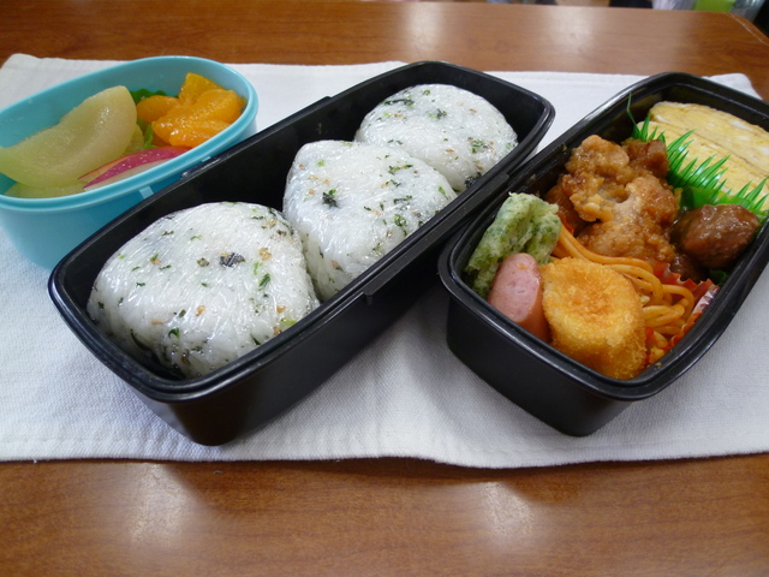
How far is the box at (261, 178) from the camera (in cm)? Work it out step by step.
Endpoints: (115, 375), (536, 94)
Physical span ~ 20.8 cm
Span in the image = sqrt((536 - 115)**2 + (375 - 94)**2) = 506 px
Focal length ~ 530 px
Depth = focal length * physical span / span in the image = 530 * 20.8 / 506 = 21.8 cm
